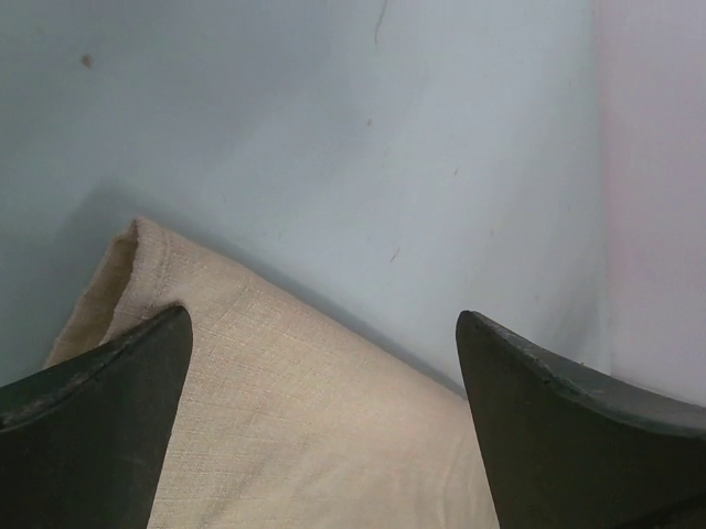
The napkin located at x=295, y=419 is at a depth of 20.6 centimeters.
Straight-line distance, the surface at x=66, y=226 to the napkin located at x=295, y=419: 12.8 centimeters.
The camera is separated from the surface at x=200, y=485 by 17.1 centimeters.
